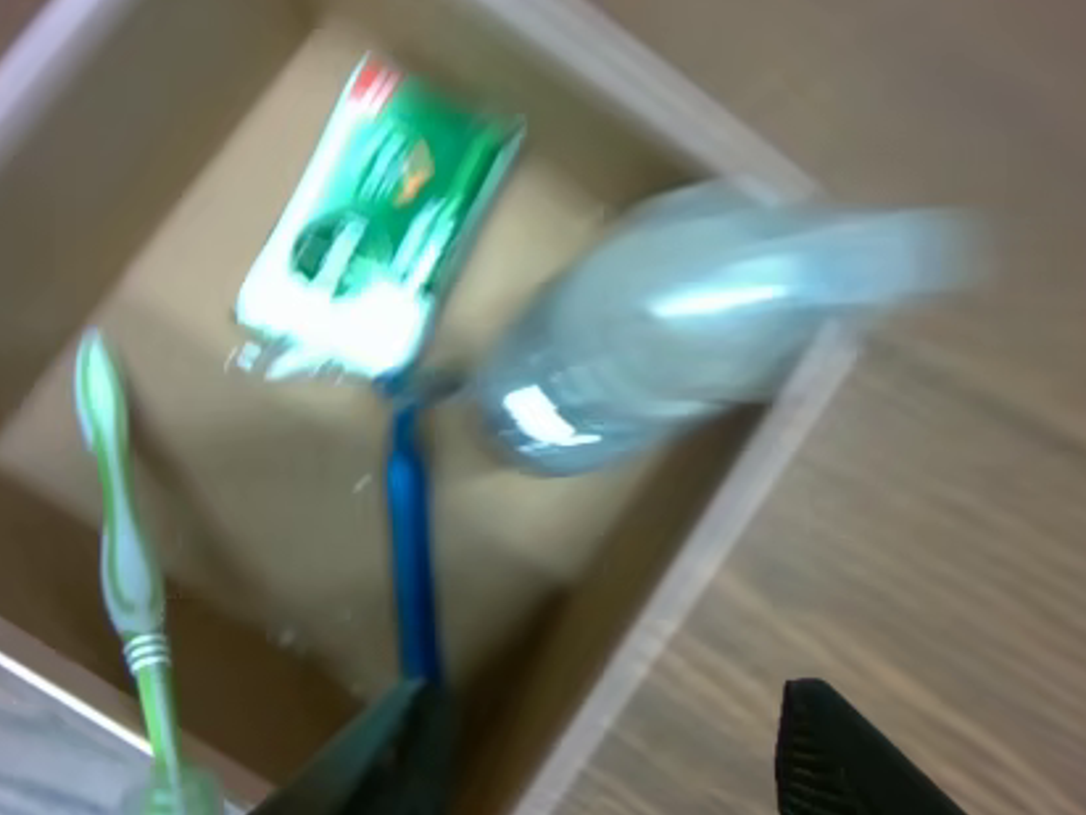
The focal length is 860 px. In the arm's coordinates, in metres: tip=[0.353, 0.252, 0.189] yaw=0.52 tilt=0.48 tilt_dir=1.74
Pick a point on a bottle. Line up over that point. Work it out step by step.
Bottle: at (665, 331)
Where the gripper would land: (495, 527)
Gap right in the picture ~ 0.025 m
Gap up in the picture ~ 0.052 m
Picture right, in the arm's axes = (cos(yaw), sin(yaw)) = (cos(0.52), sin(0.52)) = (0.868, 0.497)
Picture up, in the arm's axes = (-sin(yaw), cos(yaw)) = (-0.497, 0.868)
Move = gap right * picture right + gap up * picture up = 0.025 * (0.868, 0.497) + 0.052 * (-0.497, 0.868) = (-0.004, 0.058) m
Target = tip + move = (0.353, 0.252) + (-0.004, 0.058) = (0.349, 0.310) m
Distance to move = sqrt((-0.004)**2 + 0.058**2) = 0.058 m
Lined up before moving (within 0.02 m)? 0.058 >= 0.02, so no
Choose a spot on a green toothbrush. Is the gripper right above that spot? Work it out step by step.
Green toothbrush: at (172, 805)
Where the gripper would land: (495, 527)
Gap right in the picture ~ -0.070 m
Gap up in the picture ~ -0.042 m
Picture right, in the arm's axes = (cos(yaw), sin(yaw)) = (cos(0.52), sin(0.52)) = (0.868, 0.497)
Picture up, in the arm's axes = (-sin(yaw), cos(yaw)) = (-0.497, 0.868)
Move = gap right * picture right + gap up * picture up = -0.070 * (0.868, 0.497) + (-0.042) * (-0.497, 0.868) = (-0.040, -0.071) m
Target = tip + move = (0.353, 0.252) + (-0.040, -0.071) = (0.313, 0.181) m
Distance to move = sqrt((-0.040)**2 + (-0.071)**2) = 0.081 m
Lined up (within 0.02 m)? 0.081 >= 0.02, so no
